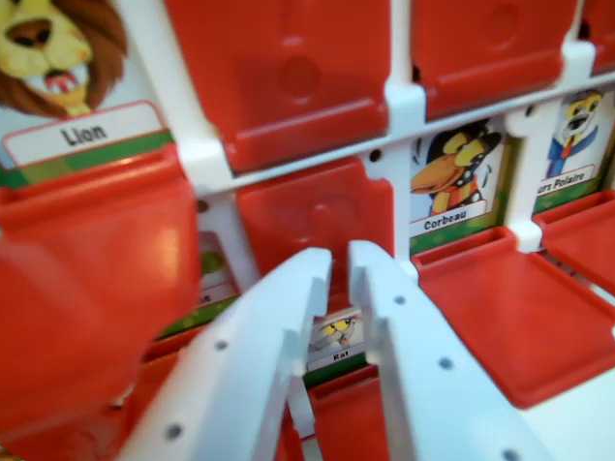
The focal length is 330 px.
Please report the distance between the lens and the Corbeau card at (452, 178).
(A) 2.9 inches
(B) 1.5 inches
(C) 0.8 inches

A

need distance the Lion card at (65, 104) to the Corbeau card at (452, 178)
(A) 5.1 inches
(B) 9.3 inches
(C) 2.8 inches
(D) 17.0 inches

C

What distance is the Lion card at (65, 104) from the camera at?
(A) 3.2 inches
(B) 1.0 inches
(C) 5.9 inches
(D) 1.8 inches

D

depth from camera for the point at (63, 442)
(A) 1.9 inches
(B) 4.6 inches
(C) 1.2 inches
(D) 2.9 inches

D

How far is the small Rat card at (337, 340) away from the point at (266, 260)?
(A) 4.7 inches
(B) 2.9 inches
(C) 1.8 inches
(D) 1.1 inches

C

